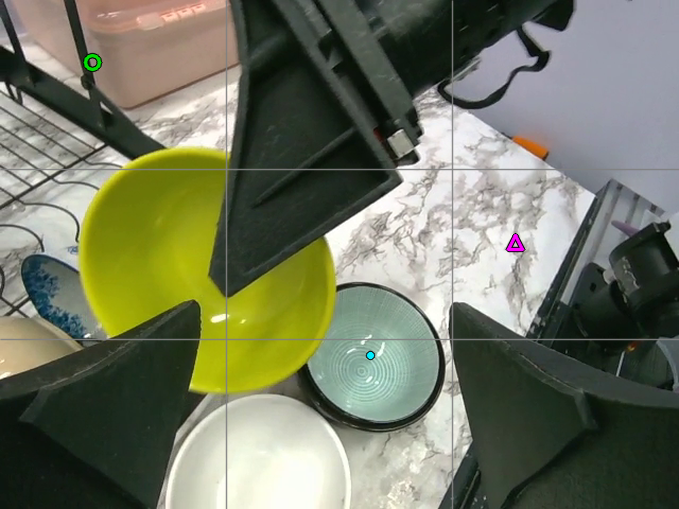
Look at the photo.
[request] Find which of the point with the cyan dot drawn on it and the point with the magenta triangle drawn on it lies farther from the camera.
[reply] point with the magenta triangle drawn on it
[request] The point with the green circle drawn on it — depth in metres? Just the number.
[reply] 0.439
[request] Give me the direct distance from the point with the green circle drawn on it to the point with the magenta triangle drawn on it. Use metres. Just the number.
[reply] 0.535
